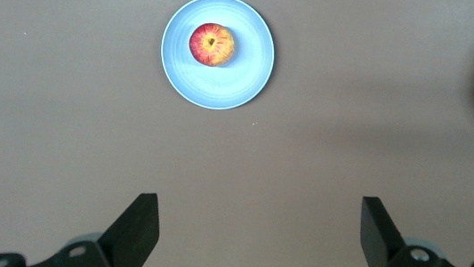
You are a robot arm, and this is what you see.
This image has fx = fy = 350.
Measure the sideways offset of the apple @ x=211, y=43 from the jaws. 10.5 cm left
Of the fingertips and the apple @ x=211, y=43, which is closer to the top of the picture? the apple @ x=211, y=43
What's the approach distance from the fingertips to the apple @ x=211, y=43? 40.6 cm
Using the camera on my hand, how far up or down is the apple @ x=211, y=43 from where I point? 9.7 cm up
